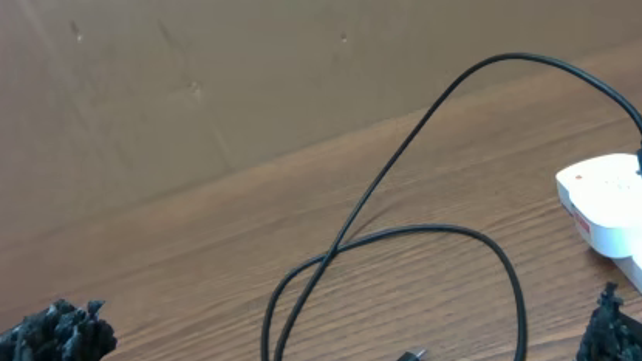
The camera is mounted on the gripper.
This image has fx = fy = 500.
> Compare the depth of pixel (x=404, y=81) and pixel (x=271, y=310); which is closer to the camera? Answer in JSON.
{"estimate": "pixel (x=271, y=310)"}
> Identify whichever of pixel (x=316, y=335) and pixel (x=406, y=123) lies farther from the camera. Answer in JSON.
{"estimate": "pixel (x=406, y=123)"}
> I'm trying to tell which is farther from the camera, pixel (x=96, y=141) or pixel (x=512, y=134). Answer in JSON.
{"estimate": "pixel (x=96, y=141)"}
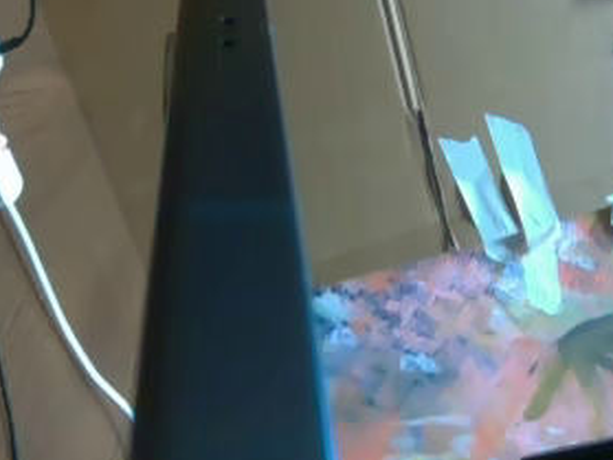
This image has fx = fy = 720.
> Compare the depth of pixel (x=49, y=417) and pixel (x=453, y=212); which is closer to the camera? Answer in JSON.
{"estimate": "pixel (x=49, y=417)"}
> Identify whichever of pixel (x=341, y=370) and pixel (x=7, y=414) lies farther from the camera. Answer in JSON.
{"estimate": "pixel (x=341, y=370)"}
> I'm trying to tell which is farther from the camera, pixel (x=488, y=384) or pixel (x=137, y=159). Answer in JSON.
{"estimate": "pixel (x=488, y=384)"}
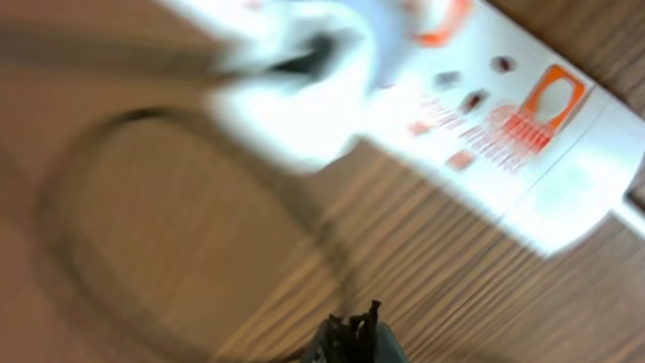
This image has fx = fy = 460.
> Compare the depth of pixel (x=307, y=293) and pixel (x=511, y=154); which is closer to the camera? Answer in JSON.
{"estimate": "pixel (x=511, y=154)"}
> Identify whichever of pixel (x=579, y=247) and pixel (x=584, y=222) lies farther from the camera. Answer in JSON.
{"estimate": "pixel (x=579, y=247)"}
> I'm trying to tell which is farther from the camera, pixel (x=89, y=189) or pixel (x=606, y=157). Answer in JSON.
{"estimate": "pixel (x=89, y=189)"}
